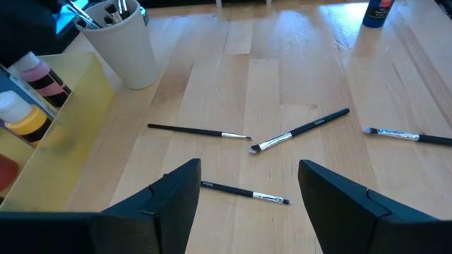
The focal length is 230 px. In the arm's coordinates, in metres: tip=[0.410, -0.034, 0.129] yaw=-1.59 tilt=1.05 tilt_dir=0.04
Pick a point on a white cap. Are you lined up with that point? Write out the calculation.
White cap: pixel (16, 109)
Spot straight below the gripper: (253, 241)
Offset right in the picture ≈ -0.227 m
Offset up in the picture ≈ 0.103 m
Picture right, in the arm's axes = (cos(yaw), sin(yaw)) = (cos(-1.59), sin(-1.59)) = (-0.019, -1.000)
Picture up, in the arm's axes = (-sin(yaw), cos(yaw)) = (1.000, -0.019)
Move = offset right · picture right + offset up · picture up = -0.227 · (-0.019, -1.000) + 0.103 · (1.000, -0.019) = (0.107, 0.225) m
Target = tip + move = (0.410, -0.034) + (0.107, 0.225) = (0.517, 0.191) m
Length of the move = √(0.107² + 0.225²) = 0.249 m
Lined up (within 0.02 m)? 0.249 ≥ 0.02, so no
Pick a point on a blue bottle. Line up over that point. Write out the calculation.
Blue bottle: pixel (372, 21)
Spot straight below the gripper: (253, 241)
Offset right in the picture ≈ 0.221 m
Offset up in the picture ≈ 0.327 m
Picture right, in the arm's axes = (cos(yaw), sin(yaw)) = (cos(-1.59), sin(-1.59)) = (-0.019, -1.000)
Picture up, in the arm's axes = (-sin(yaw), cos(yaw)) = (1.000, -0.019)
Move = offset right · picture right + offset up · picture up = 0.221 · (-0.019, -1.000) + 0.327 · (1.000, -0.019) = (0.323, -0.227) m
Target = tip + move = (0.410, -0.034) + (0.323, -0.227) = (0.733, -0.261) m
Length of the move = √(0.323² + (-0.227)²) = 0.395 m
Lined up before the move (within 0.02 m)? 0.395 ≥ 0.02, so no
